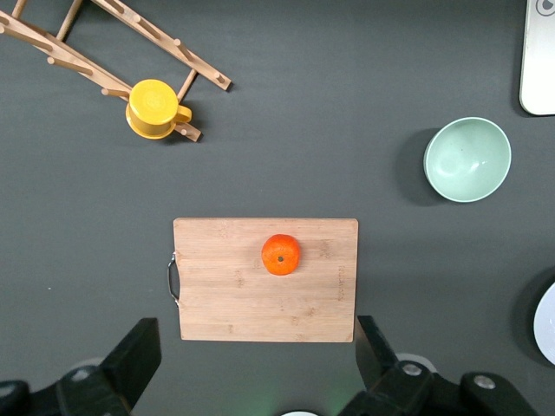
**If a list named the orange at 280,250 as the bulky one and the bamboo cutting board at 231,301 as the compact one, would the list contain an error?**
yes

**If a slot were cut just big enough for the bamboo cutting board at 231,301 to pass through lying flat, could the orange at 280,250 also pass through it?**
yes

